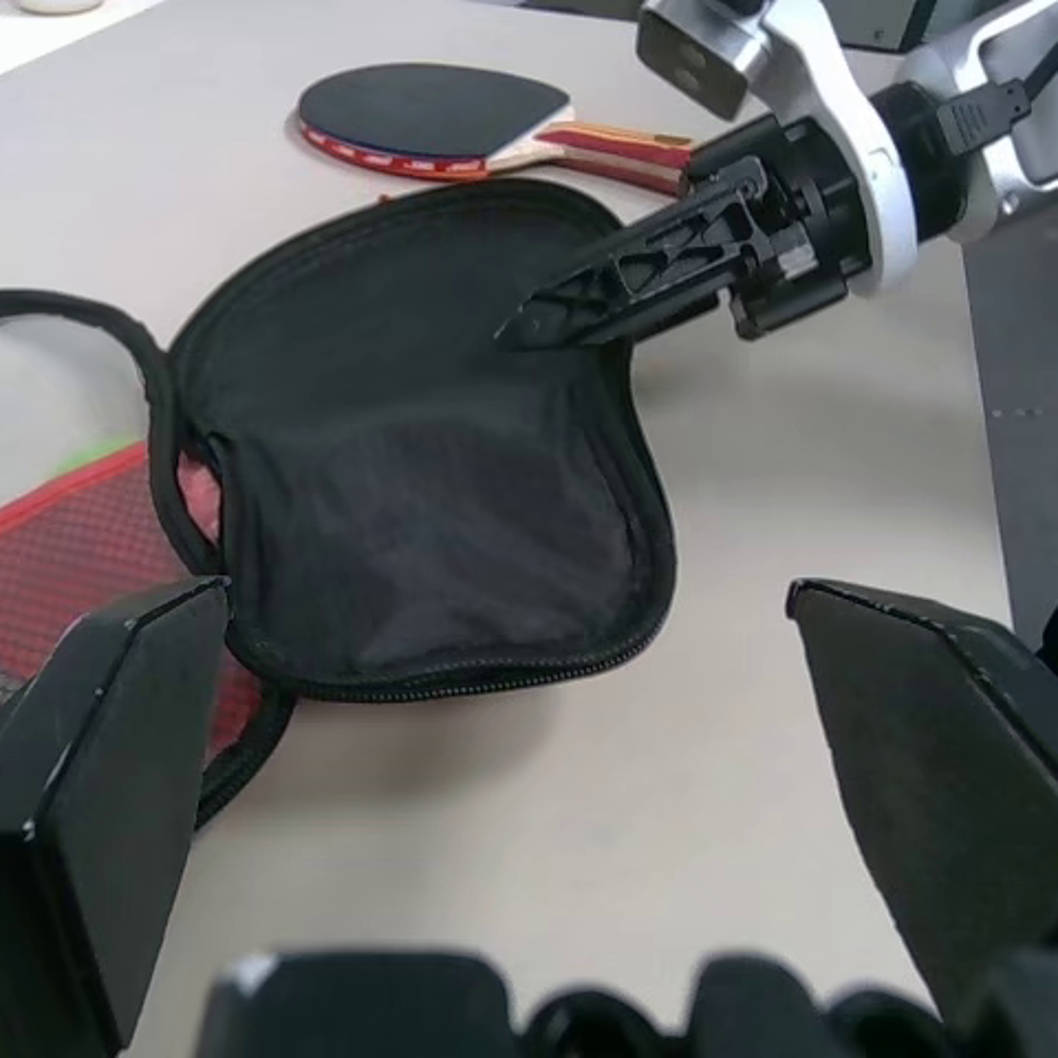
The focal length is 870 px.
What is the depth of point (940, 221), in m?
0.265
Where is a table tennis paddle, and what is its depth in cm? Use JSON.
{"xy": [411, 120], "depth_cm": 50.1}
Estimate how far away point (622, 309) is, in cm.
26.8
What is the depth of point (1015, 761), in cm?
6.5
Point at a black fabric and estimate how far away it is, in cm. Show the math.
Pixel: (446, 516)
Endpoints: (223, 483), (631, 411)
Size in pixels = √((631 - 223)² + (483 - 411)²) = 414 px
Real size ≈ 12.3 cm
Distance from the camera = focal length · real size / size in pixels = 870 · 12.3 / 414 = 25.8 cm
